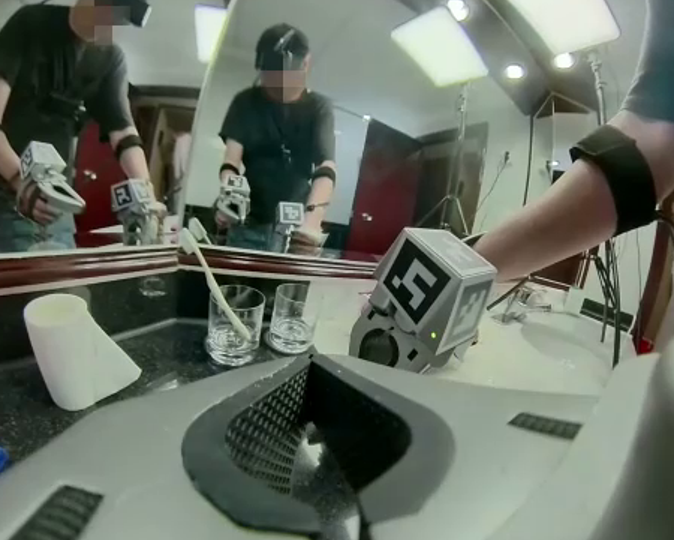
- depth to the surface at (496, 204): 56 inches
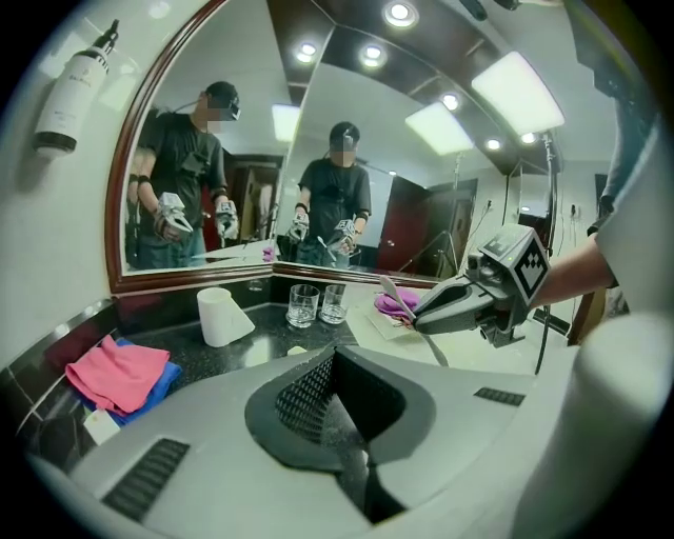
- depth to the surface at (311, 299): 15 inches
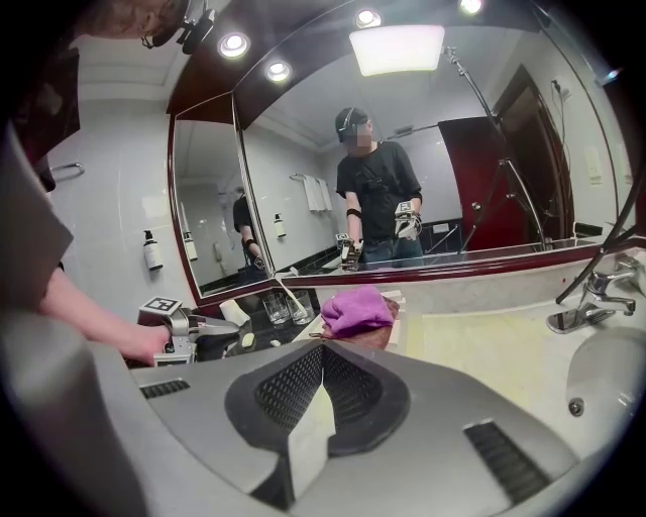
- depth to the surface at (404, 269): 14 inches
